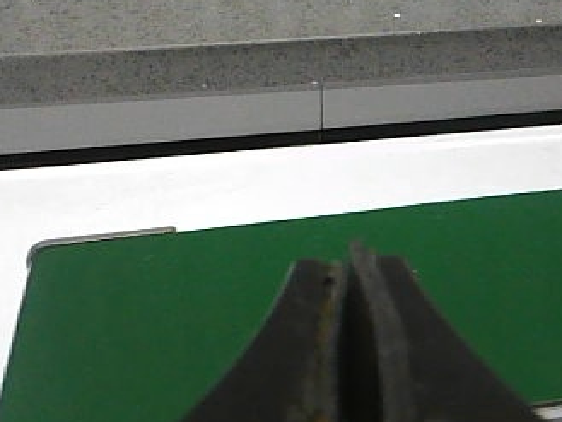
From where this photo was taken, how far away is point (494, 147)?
Estimated at 66 cm.

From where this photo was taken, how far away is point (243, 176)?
Estimated at 65 cm.

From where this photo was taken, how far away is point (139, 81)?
Estimated at 63 cm.

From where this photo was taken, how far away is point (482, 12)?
Estimated at 64 cm.

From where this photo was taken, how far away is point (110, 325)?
Estimated at 43 cm.

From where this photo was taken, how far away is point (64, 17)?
Estimated at 66 cm.

